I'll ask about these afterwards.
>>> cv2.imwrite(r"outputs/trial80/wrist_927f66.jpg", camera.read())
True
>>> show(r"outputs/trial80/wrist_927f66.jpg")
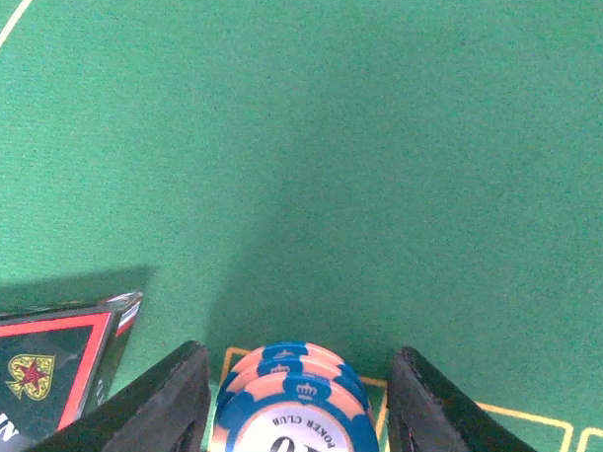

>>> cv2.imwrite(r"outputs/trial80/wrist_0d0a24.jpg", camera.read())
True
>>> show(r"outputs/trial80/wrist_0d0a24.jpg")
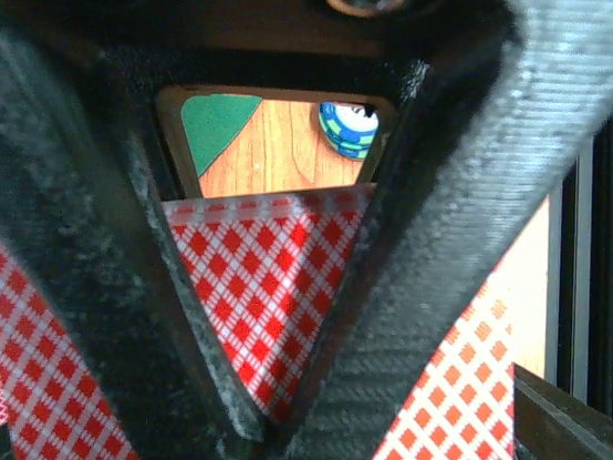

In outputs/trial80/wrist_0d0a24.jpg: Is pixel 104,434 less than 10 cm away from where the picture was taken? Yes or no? Yes.
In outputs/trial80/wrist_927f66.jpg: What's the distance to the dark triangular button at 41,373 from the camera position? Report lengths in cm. 9.3
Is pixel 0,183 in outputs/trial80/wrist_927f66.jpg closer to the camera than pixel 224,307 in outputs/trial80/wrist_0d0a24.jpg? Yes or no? No.
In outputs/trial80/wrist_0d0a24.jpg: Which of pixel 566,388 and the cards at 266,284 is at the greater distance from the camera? pixel 566,388
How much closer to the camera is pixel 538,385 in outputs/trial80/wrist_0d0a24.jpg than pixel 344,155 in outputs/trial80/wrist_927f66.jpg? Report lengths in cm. 2.1
